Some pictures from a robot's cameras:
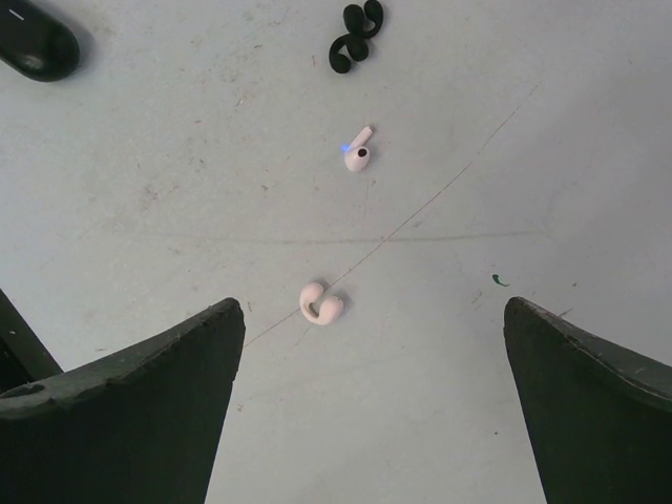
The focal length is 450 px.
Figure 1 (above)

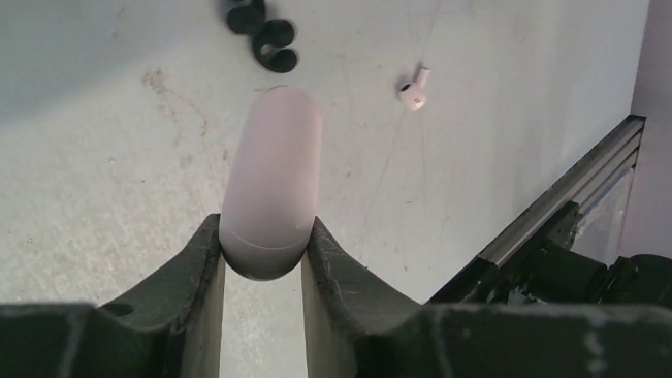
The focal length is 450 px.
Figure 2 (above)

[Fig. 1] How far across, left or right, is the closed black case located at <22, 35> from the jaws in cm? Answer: 20.5 centimetres left
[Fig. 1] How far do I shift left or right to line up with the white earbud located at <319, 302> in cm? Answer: 3.3 centimetres left
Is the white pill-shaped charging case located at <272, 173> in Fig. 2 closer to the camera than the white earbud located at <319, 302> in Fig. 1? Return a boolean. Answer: true
